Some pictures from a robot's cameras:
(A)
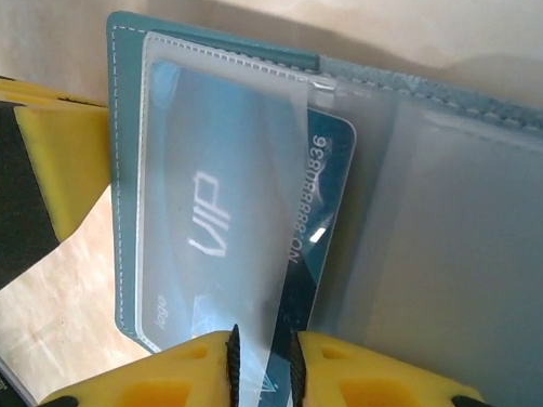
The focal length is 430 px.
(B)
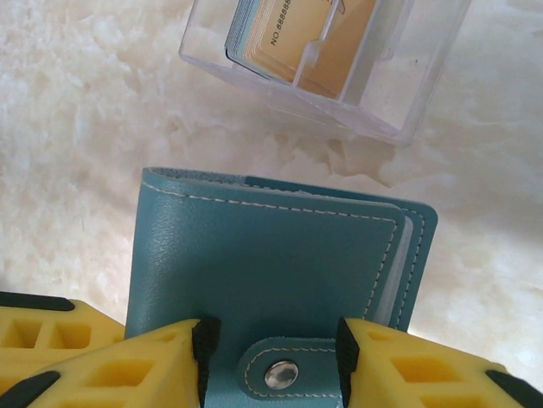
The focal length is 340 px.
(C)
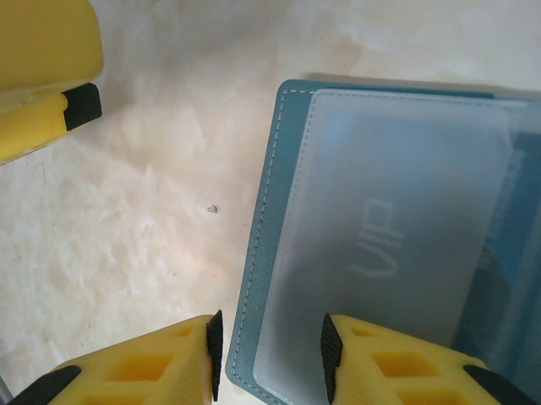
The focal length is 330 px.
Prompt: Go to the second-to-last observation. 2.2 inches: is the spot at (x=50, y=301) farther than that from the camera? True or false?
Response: true

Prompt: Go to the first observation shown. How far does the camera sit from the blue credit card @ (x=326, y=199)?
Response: 3.2 inches

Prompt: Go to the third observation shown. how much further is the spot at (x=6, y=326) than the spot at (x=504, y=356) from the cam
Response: 6.4 inches

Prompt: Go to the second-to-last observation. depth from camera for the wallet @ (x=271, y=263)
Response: 3.5 inches

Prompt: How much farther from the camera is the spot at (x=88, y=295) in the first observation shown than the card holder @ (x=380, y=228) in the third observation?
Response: 3.8 inches

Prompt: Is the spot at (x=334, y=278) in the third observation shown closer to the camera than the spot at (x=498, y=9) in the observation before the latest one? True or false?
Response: true

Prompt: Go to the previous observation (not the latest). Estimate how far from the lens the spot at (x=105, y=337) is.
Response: 3.9 inches

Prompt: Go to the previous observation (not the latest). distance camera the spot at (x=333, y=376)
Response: 3.9 inches

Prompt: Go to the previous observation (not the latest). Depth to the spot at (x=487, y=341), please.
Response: 6.4 inches

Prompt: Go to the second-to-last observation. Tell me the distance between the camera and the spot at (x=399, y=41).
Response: 7.4 inches

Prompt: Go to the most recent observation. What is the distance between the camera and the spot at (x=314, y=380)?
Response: 3.8 inches

